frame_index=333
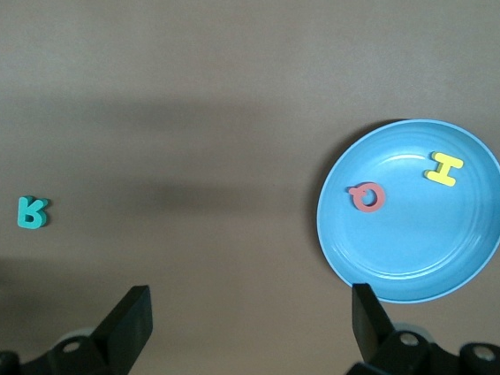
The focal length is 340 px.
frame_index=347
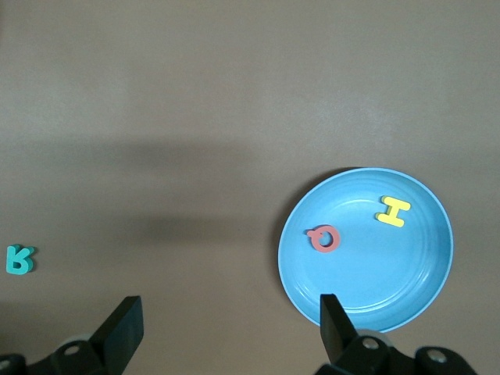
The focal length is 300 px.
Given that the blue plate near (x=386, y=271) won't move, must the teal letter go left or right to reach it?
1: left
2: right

2

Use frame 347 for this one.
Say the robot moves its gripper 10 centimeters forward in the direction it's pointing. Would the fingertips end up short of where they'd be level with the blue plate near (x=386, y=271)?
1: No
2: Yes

2

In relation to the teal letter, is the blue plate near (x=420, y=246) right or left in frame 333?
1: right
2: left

1

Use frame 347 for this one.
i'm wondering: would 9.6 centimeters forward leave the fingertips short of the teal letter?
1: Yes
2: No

1

